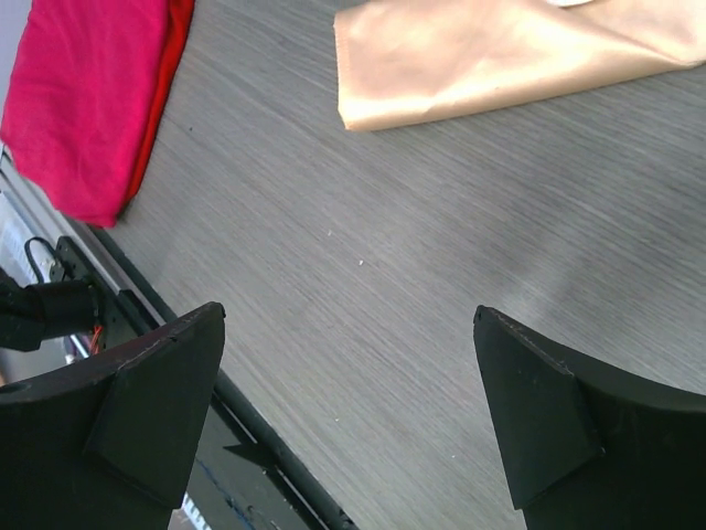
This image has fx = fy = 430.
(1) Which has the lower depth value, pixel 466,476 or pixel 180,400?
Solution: It looks like pixel 180,400 is nearer.
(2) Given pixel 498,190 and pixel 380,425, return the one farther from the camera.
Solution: Pixel 380,425 sits farther back.
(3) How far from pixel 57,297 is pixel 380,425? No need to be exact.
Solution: roughly 15 in
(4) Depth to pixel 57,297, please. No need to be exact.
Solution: Roughly 18 in.
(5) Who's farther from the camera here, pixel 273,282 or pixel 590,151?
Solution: Pixel 273,282 is further.
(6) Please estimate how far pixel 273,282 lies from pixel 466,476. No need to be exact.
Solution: My estimate is 8 in.
